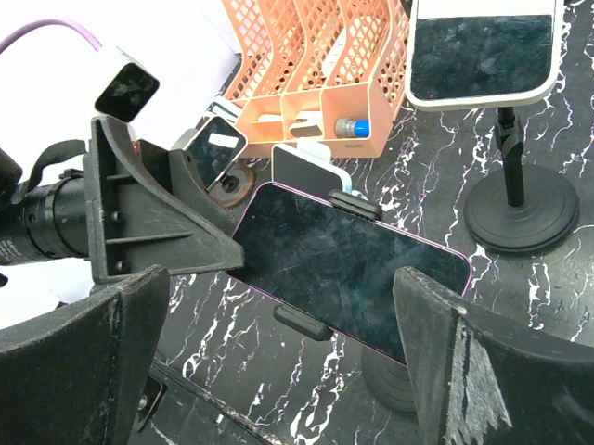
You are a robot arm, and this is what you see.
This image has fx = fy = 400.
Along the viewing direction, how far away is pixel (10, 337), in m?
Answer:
Close to 0.080 meters.
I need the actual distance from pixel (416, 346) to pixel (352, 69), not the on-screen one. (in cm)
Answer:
My estimate is 66.1 centimeters.
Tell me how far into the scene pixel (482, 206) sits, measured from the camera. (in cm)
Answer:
Roughly 44.7 centimeters.
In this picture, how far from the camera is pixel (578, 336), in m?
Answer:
Maybe 0.352 meters.
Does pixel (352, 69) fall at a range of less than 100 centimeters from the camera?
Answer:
yes
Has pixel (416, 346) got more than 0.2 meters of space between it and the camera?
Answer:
no
